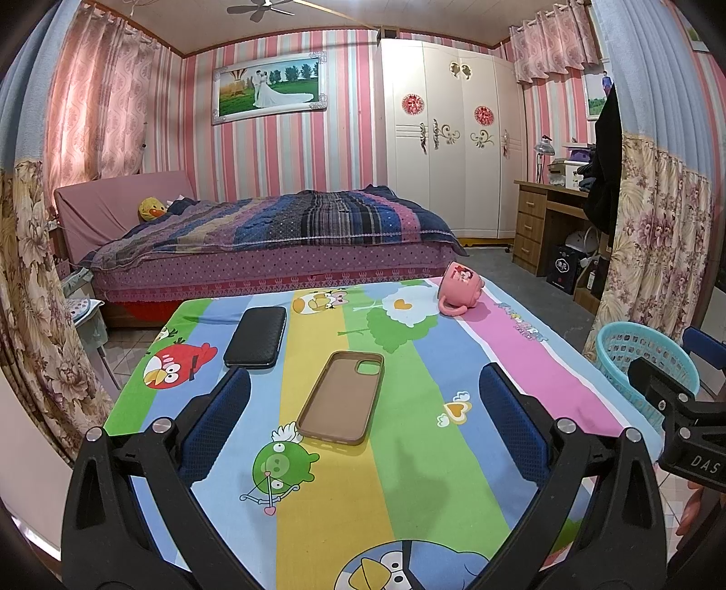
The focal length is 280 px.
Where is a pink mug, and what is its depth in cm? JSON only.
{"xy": [461, 288], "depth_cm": 47.6}
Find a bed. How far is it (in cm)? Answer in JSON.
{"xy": [272, 241], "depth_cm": 116.2}
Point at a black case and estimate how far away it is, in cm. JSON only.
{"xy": [257, 336], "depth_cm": 41.0}
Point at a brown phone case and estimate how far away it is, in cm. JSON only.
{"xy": [343, 397], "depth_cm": 31.1}
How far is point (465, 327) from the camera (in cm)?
44.2
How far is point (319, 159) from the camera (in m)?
2.824
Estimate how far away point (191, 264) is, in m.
1.139
